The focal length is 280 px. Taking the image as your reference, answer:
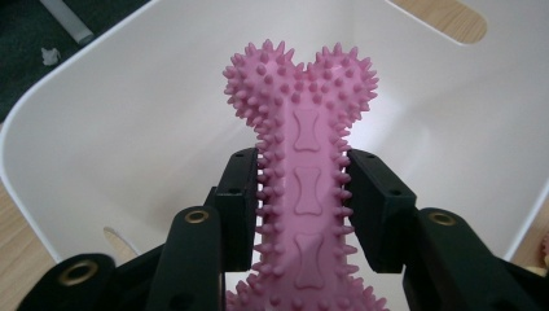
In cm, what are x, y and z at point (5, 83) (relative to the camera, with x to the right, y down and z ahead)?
(-100.8, -27.1, 104.8)

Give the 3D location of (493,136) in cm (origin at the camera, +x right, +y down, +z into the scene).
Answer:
(14.5, -1.3, 18.4)

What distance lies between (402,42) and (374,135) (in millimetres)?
84

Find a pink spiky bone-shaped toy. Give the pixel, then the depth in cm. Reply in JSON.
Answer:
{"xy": [304, 175], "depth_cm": 7.9}

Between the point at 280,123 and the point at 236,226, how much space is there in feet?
0.10

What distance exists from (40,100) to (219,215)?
107mm

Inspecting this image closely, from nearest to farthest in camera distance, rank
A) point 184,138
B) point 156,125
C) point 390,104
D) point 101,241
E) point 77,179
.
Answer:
1. point 101,241
2. point 77,179
3. point 156,125
4. point 184,138
5. point 390,104

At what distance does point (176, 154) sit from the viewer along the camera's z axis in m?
0.23

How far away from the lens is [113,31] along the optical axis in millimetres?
130

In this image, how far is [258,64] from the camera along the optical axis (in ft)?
0.30

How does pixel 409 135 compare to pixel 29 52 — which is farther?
pixel 29 52

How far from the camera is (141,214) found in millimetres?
212

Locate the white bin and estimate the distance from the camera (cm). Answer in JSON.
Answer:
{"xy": [97, 149], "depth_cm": 15.9}

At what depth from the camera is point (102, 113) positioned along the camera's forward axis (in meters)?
0.15

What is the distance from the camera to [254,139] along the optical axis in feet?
0.87

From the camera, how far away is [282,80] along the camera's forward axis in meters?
0.09

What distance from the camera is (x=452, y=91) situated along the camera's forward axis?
229mm

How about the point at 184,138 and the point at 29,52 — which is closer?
the point at 184,138
